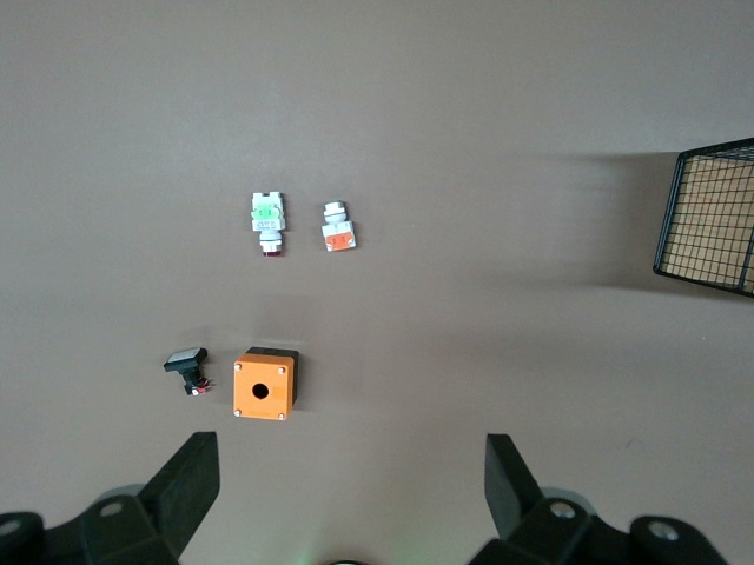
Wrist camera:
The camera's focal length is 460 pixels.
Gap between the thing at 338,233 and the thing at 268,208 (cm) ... 5
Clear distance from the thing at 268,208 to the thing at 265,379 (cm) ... 13
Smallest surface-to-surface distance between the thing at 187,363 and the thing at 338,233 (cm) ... 23
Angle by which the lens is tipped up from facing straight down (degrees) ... 10
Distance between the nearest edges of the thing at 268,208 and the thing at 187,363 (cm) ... 17
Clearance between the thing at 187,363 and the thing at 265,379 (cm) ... 6
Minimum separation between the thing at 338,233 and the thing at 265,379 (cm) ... 15
